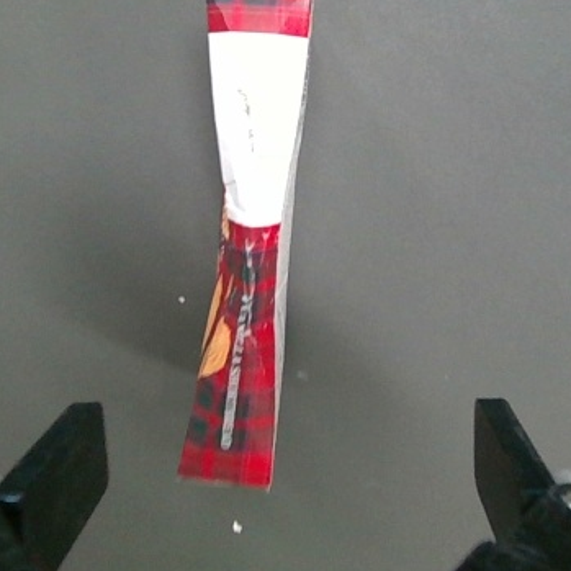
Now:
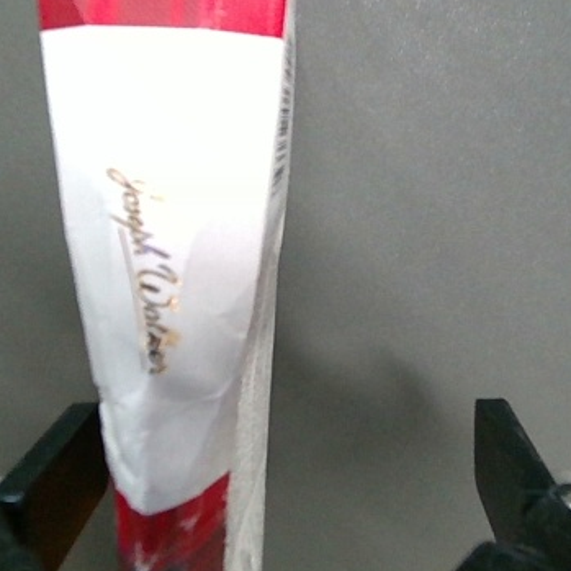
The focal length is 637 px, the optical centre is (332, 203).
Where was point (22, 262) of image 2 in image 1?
[146, 157]
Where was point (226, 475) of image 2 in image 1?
[278, 225]
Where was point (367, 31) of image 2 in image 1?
[352, 25]
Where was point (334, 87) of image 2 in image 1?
[332, 57]
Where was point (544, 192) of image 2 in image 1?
[455, 122]
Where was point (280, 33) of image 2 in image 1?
[306, 35]
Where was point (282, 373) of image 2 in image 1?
[298, 228]
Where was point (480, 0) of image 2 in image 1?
[418, 7]
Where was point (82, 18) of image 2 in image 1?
[227, 28]
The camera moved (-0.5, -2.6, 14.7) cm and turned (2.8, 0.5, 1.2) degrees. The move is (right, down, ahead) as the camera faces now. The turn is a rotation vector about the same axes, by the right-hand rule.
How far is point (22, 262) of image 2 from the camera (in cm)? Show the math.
In image 1: (146, 157)
Lens distortion: small
With the camera's turn undone = (146, 157) rotated by (-2.8, -0.5, -1.2) degrees = (140, 192)
Shift in x = 140 − 22 = 118 px
Pixels from centre = 140 − 332 = -192 px
Depth = (focal length × move right − pixels from centre × move ahead) ÷ shift = (637 × (-0.5) − (-192) × 14.7) ÷ 118 = (-318.5 − (-2822.4)) ÷ 118 = 2503.9 ÷ 118 = 21.2 cm
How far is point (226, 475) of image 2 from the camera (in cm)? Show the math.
In image 1: (278, 225)
Lens distortion: small
With the camera's turn undone = (278, 225) rotated by (-2.8, -0.5, -1.2) degrees = (273, 257)
Shift in y = 257 − 475 = -218 px
Pixels from centre = 257 − 203 = 54 px
Depth = (focal length × move down − pixels from centre × move ahead) ÷ shift = (637 × (-2.6) − 54 × 14.7) ÷ (-218) = (-1656.2 − 793.8) ÷ (-218) = -2450 ÷ (-218) = 11.2 cm
